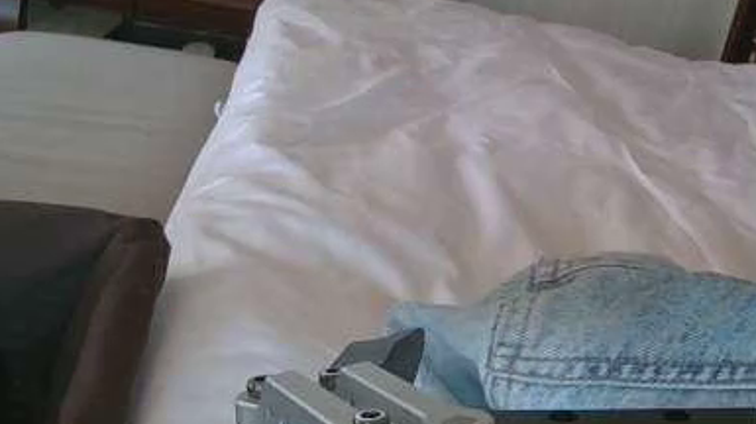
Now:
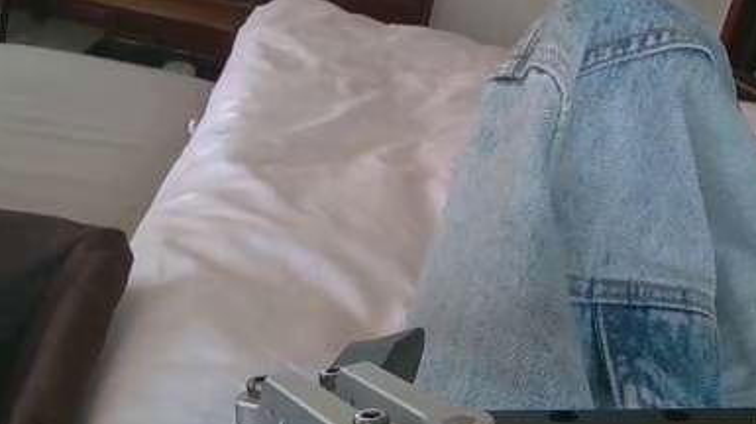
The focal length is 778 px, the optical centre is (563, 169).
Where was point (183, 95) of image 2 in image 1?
[207, 77]
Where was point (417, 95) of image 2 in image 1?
[442, 68]
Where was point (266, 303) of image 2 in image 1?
[307, 289]
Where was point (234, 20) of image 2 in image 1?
out of view
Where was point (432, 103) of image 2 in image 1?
[458, 76]
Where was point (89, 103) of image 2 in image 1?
[113, 88]
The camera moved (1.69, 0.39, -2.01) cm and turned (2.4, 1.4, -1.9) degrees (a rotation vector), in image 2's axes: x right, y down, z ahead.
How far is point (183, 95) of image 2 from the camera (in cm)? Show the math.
Match in image 1: (207, 77)
Lens distortion: small
Without the rotation = (207, 77) rotated by (-2.4, -1.4, 1.9) degrees = (188, 97)
Shift in x = 188 - 183 = 5 px, too small to triangulate
Estimated depth ≈ 139.3 cm
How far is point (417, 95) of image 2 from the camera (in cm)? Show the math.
Match in image 1: (442, 68)
Lens distortion: small
Without the rotation = (442, 68) rotated by (-2.4, -1.4, 1.9) degrees = (426, 96)
Shift in x = 426 - 417 = 9 px, too small to triangulate
Estimated depth ≈ 119.3 cm
